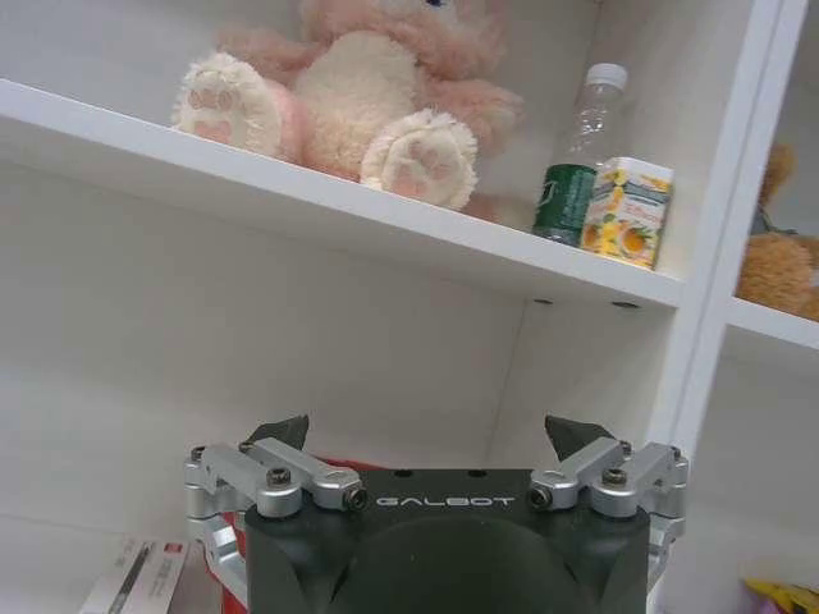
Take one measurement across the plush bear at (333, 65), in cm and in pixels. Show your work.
Actual size ~ 24.4 cm
Edge pixels: (223, 35), (518, 117)
Size in the image = sqrt((518 - 223)**2 + (117 - 35)**2) = 306 px
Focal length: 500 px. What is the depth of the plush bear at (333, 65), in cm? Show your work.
Depth = focal length * actual size / size in the image = 500 * 24.4 / 306 = 39.9 cm
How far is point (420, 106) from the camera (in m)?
0.40
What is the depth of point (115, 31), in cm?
46.9
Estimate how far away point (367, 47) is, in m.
0.40
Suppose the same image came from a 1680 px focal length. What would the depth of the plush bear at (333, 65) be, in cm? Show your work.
Depth = focal length * actual size / size in the image = 1680 * 24.4 / 306 = 134.0 cm
